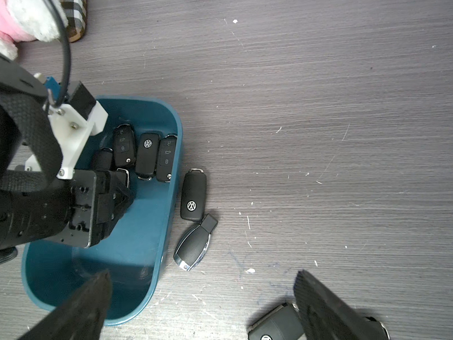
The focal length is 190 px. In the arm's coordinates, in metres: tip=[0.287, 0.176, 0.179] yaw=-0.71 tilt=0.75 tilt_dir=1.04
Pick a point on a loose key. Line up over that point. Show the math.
Loose key: pixel (277, 327)
Spot straight below the gripper: (230, 247)
Offset right in the image ≈ 0.052 m
Offset up in the image ≈ -0.076 m
Image right, in the arm's axes = (cos(yaw), sin(yaw)) = (cos(-0.71), sin(-0.71)) = (0.758, -0.652)
Image up, in the arm's axes = (-sin(yaw), cos(yaw)) = (0.652, 0.758)
Move = offset right × image right + offset up × image up = 0.052 × (0.758, -0.652) + (-0.076) × (0.652, 0.758) = (-0.010, -0.092) m
Target = tip + move = (0.287, 0.176) + (-0.010, -0.092) = (0.277, 0.084) m
Distance to move = √((-0.010)² + (-0.092)²) = 0.093 m
Lined up before the move (within 0.02 m)? 0.093 ≥ 0.02, so no
